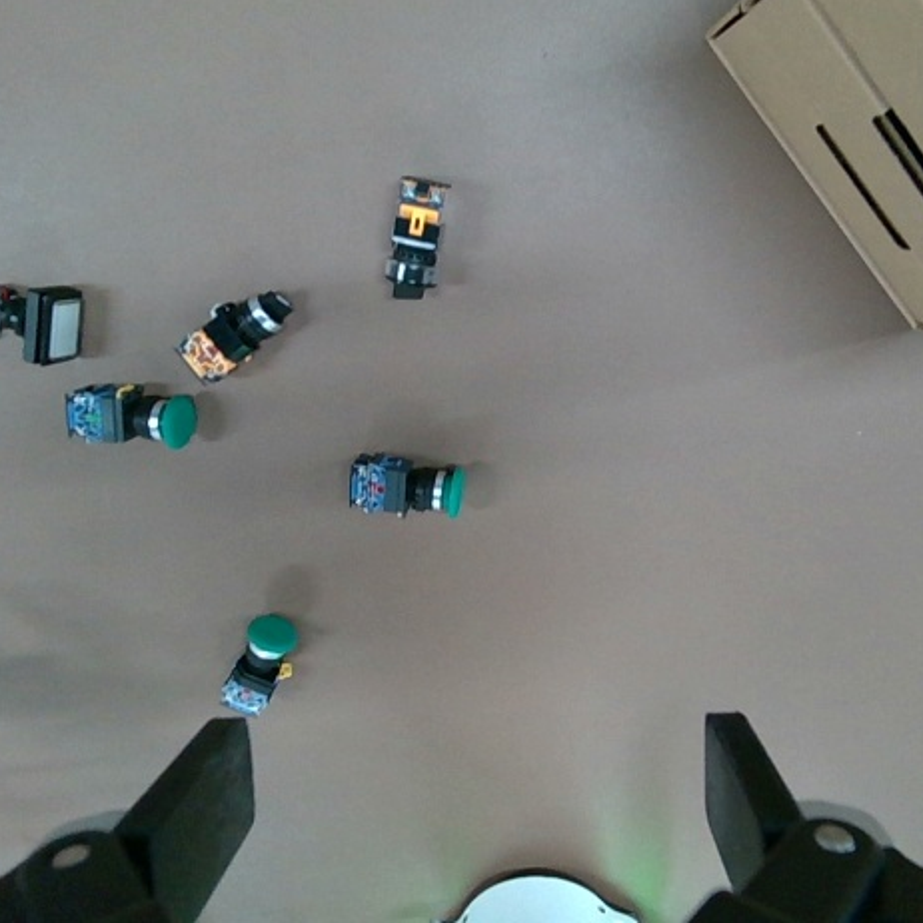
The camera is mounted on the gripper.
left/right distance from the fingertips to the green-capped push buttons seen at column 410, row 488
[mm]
Left: 71 millimetres
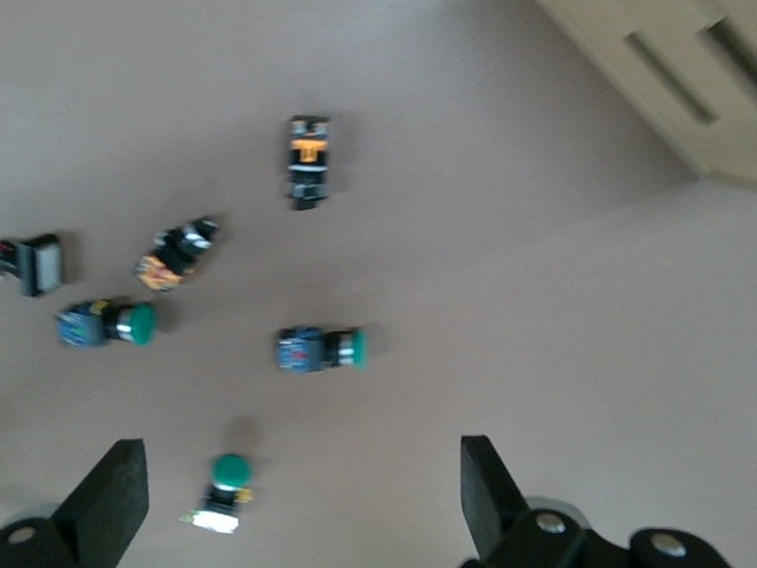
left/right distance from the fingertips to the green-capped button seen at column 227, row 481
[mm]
Left: 97 millimetres
